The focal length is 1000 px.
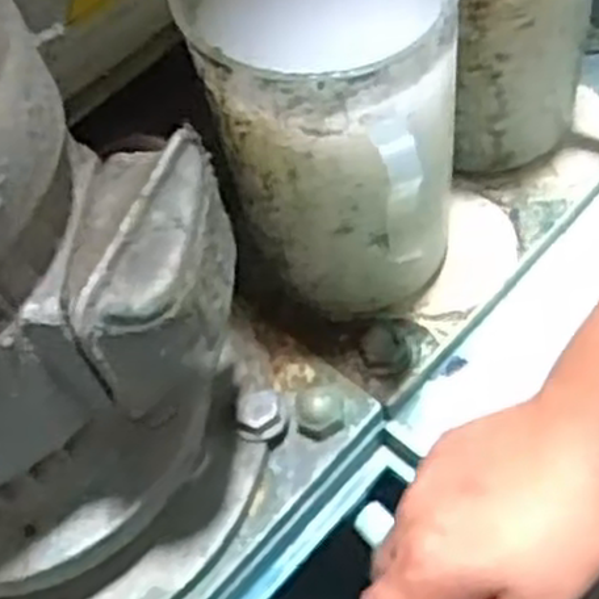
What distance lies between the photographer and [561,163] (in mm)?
619

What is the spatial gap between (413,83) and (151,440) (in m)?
0.21

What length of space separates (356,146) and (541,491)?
16.9 cm

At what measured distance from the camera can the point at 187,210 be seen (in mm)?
395

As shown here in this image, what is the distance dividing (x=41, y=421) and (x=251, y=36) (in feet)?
0.76

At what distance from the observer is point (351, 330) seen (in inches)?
22.49

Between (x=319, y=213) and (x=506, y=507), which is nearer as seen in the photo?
(x=506, y=507)

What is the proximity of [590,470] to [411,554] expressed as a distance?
8.2 centimetres

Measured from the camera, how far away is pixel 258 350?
564 mm

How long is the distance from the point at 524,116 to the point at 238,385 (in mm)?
225

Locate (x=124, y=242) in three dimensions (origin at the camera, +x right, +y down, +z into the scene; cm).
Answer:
(-6.6, -2.2, 38.4)

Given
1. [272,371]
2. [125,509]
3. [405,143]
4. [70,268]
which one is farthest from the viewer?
[272,371]

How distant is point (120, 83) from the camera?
0.59 m

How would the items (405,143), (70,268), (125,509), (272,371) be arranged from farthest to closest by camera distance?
(272,371) → (125,509) → (405,143) → (70,268)

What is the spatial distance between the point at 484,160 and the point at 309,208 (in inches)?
6.56

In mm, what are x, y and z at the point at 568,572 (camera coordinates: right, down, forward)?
(105, 106, 388)

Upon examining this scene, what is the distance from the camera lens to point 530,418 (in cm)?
40.7

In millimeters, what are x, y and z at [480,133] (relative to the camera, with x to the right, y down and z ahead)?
(106, -98, 581)

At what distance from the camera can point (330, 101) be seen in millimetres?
420

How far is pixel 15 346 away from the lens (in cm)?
37.6

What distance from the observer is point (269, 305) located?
599 millimetres

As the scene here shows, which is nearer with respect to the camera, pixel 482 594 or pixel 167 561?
pixel 482 594

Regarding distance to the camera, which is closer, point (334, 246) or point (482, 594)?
point (482, 594)
